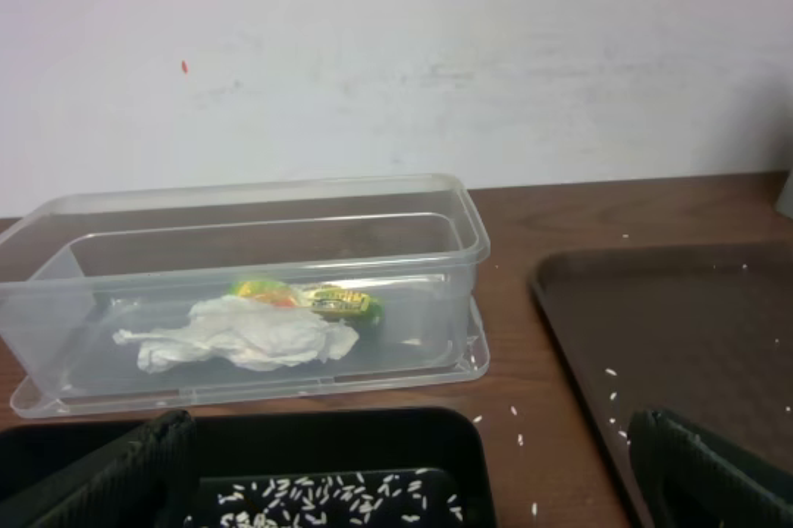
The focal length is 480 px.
1. I need the approach-axis distance from the fingertips to the brown tray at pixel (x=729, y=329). No need to be exact.
23 centimetres
2. I'm aiming for the brown tray: left or right from here?
right
